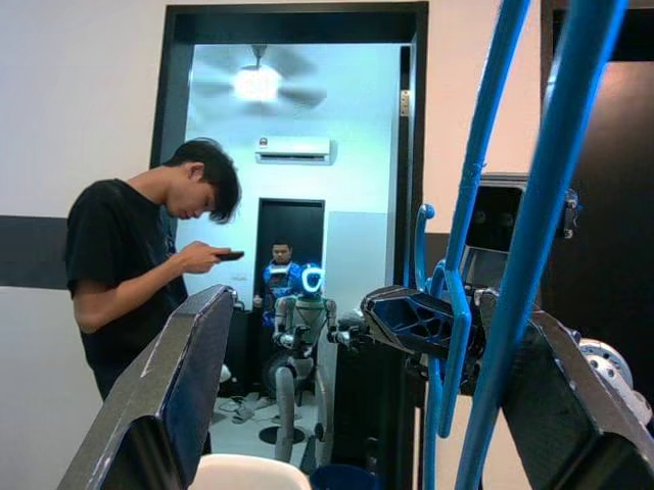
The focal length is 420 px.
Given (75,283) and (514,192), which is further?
(75,283)

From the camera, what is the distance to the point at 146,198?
3.303 ft

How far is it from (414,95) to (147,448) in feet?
4.100

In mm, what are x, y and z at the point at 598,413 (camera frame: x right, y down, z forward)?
(42, 27, 64)

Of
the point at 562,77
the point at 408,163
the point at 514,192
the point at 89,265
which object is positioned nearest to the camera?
the point at 562,77

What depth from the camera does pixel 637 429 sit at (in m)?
0.064

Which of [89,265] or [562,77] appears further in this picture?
[89,265]

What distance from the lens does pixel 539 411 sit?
0.076 m

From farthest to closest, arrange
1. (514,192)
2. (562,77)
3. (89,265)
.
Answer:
(89,265)
(514,192)
(562,77)

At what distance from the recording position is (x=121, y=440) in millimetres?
61

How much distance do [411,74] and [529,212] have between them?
130.4cm

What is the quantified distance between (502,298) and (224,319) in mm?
62

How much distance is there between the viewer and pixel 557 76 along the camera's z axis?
0.207 feet

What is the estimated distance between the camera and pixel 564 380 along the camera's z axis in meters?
0.070

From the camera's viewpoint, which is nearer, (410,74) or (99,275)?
(99,275)

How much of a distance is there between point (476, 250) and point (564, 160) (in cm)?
20.4

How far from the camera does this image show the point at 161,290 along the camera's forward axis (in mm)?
991

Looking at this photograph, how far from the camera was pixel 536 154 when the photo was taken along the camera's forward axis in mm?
67

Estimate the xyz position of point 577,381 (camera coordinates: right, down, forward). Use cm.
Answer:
(4.1, 2.3, 6.9)

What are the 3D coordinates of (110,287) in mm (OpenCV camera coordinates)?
(-487, 97, 923)

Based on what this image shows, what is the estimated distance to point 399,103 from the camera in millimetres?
1328

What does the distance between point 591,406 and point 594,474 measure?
0.011 meters

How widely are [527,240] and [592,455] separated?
0.035m
